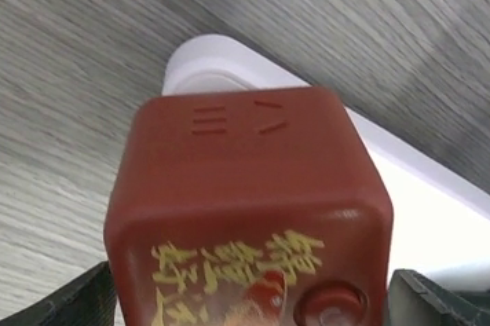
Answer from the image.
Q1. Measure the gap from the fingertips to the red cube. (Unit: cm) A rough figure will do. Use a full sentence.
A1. From the fingertips, the distance to the red cube comes to 5 cm.

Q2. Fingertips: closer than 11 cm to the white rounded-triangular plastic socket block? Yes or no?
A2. Yes.

